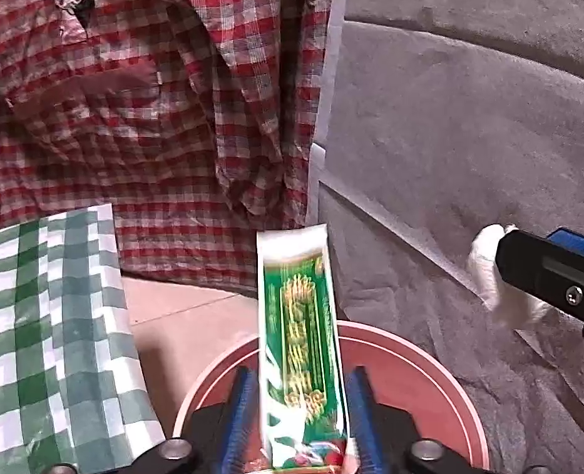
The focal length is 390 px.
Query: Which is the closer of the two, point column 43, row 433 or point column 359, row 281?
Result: Point column 43, row 433 is the nearer one.
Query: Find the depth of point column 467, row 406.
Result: Maybe 27.8 centimetres.
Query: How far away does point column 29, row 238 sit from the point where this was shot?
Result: Approximately 36.2 centimetres.
